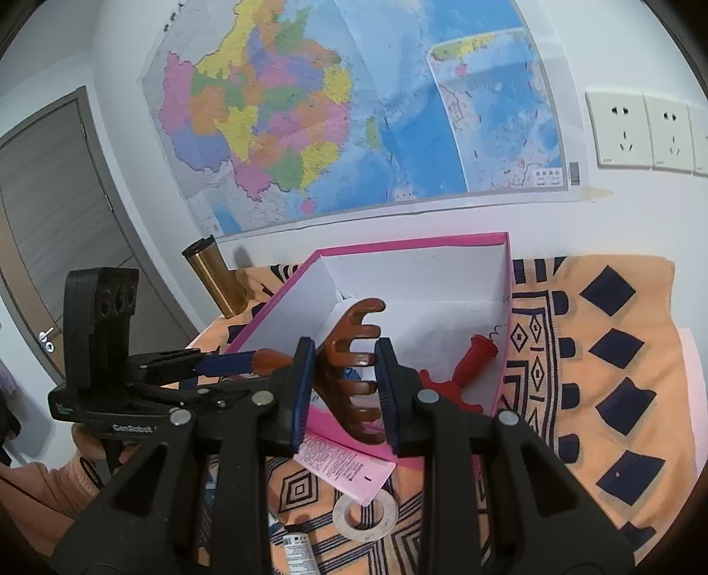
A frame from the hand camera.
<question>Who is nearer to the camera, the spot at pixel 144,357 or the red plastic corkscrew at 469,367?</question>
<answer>the spot at pixel 144,357</answer>
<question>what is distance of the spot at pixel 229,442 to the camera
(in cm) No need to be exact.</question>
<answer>6 cm</answer>
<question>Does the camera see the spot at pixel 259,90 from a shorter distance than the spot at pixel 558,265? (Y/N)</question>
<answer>N</answer>
